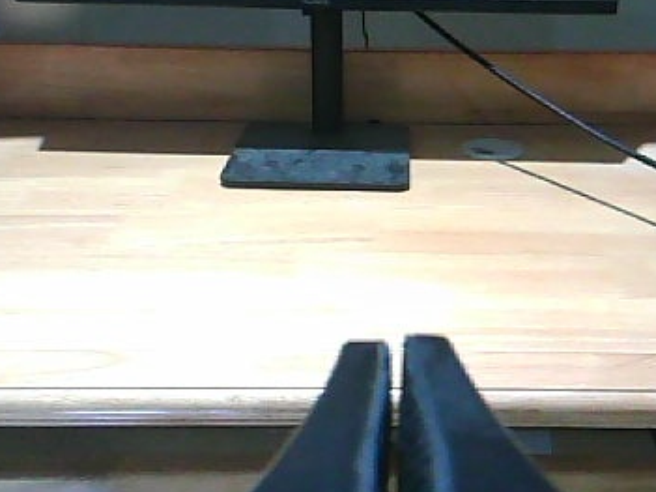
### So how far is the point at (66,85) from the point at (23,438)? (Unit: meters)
About 0.503 m, straight-line.

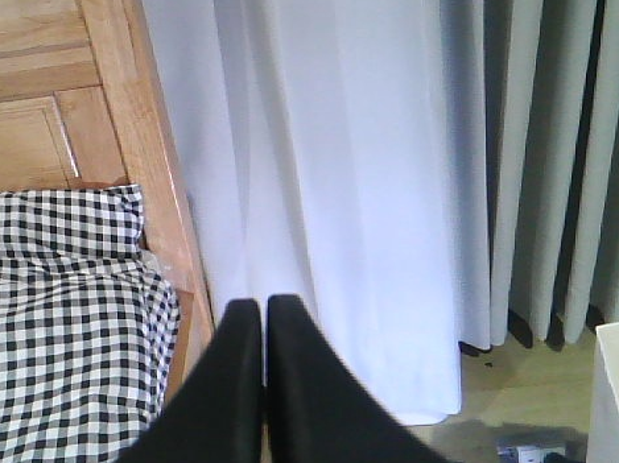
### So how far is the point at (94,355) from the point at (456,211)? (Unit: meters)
About 0.681 m, straight-line.

